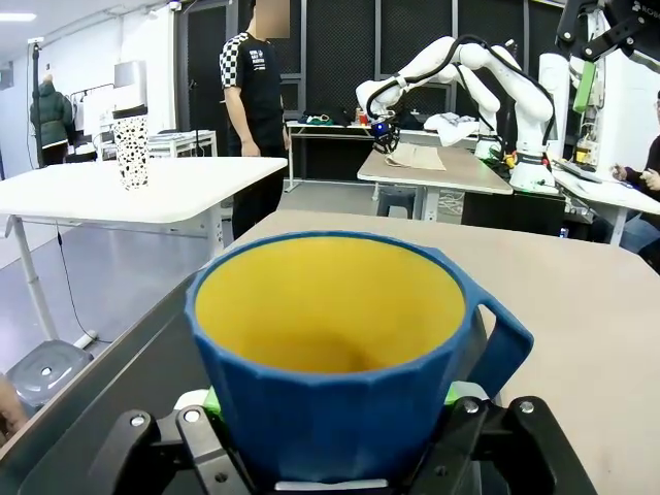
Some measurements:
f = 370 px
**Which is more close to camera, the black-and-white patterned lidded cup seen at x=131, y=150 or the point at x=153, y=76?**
the black-and-white patterned lidded cup seen at x=131, y=150

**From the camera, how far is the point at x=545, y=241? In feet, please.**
1.6 feet

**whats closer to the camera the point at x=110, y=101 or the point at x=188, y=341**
the point at x=188, y=341

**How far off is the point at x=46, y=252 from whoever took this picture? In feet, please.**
8.1 feet

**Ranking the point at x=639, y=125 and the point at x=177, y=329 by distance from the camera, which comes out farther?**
the point at x=639, y=125

